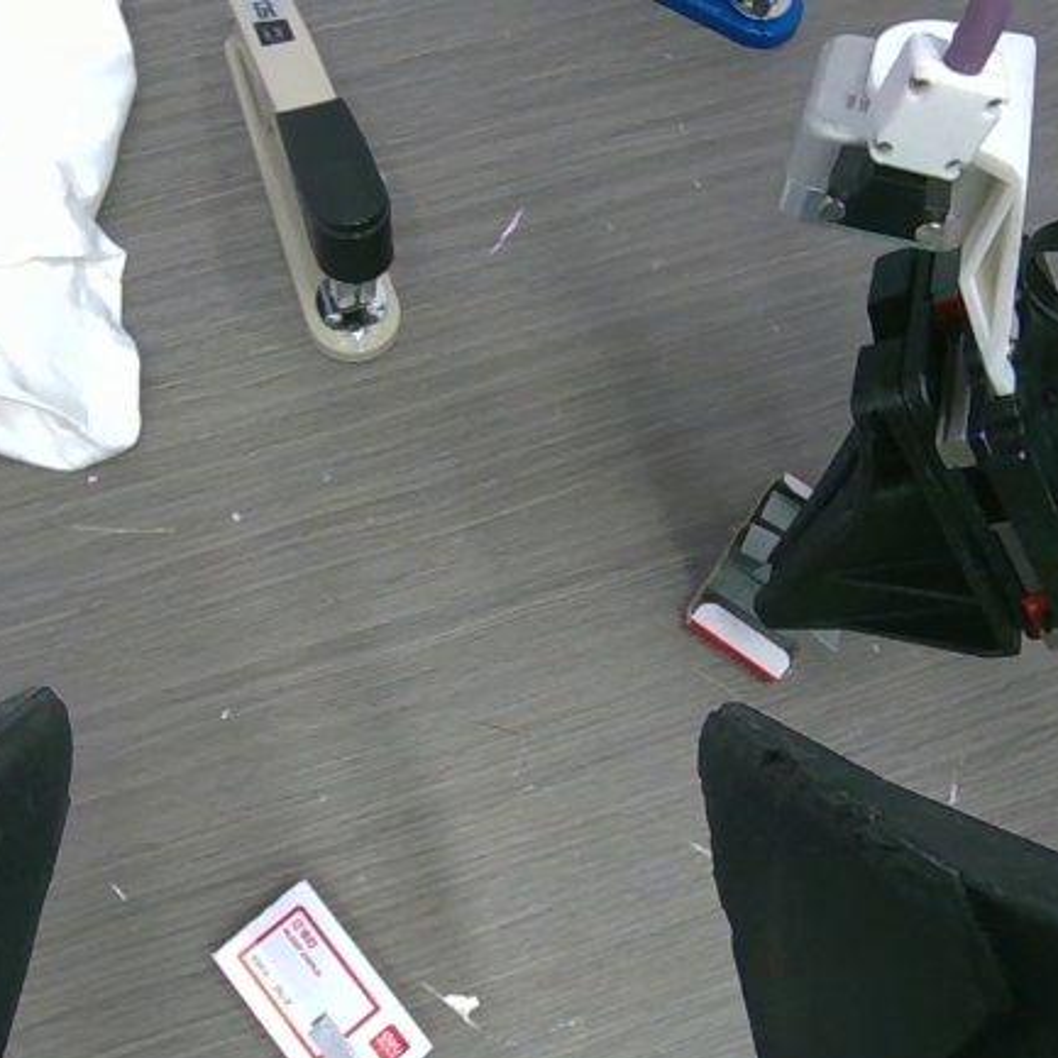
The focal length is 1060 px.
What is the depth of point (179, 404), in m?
0.400
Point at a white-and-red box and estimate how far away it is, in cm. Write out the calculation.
Pixel: (328, 1007)
Edges: (274, 1038), (370, 966)
Size in the image = √((370 - 274)² + (1038 - 966)²) = 120 px
Real size ≈ 3.8 cm
Depth = focal length × real size / size in the image = 1060 × 3.8 / 120 = 33.6 cm
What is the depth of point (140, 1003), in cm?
34.9
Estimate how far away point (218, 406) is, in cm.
40.0
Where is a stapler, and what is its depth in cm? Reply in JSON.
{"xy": [328, 194], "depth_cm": 34.9}
